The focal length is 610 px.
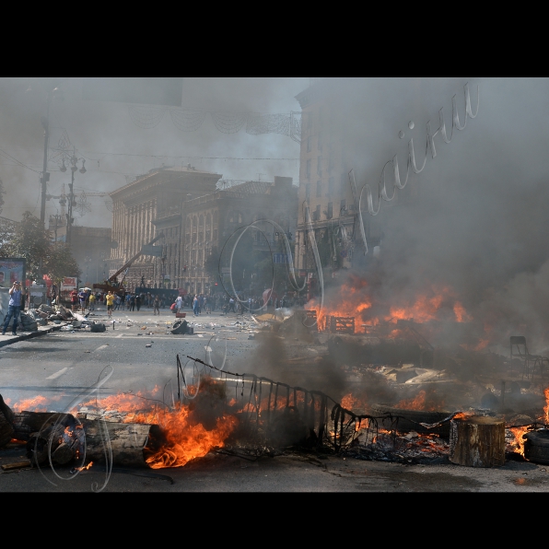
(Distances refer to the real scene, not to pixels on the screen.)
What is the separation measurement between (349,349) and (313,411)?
727cm

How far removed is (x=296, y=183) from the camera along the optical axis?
29436 millimetres

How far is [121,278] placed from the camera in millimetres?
46323

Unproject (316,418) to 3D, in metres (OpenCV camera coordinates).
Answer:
(0.48, 1.64, 6.90)

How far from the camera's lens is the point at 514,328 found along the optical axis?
16692mm

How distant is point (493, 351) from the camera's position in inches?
575

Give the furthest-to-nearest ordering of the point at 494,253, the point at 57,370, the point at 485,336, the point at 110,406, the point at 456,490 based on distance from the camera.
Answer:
the point at 494,253 → the point at 485,336 → the point at 57,370 → the point at 110,406 → the point at 456,490

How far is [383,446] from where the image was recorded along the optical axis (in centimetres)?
623

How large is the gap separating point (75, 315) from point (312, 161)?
38.9ft

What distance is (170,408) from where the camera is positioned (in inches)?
253

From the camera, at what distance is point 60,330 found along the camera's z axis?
20.8 m

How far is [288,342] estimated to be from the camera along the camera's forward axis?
15682mm

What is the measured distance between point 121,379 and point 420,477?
586 cm

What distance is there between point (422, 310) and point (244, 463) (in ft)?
43.8

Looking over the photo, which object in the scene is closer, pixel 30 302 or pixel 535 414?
pixel 535 414

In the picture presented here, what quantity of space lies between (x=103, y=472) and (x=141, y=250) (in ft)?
99.8

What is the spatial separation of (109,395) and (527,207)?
16.1 m

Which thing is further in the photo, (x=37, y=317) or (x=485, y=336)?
(x=37, y=317)

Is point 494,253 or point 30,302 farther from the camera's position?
point 30,302

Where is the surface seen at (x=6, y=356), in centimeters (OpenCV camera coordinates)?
(-560, 170, 1255)

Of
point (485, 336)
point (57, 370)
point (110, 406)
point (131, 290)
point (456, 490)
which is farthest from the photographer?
point (131, 290)

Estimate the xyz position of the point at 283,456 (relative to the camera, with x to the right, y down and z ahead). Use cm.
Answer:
(8, 169, 562)

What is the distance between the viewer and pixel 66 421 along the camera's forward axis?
5.03 meters
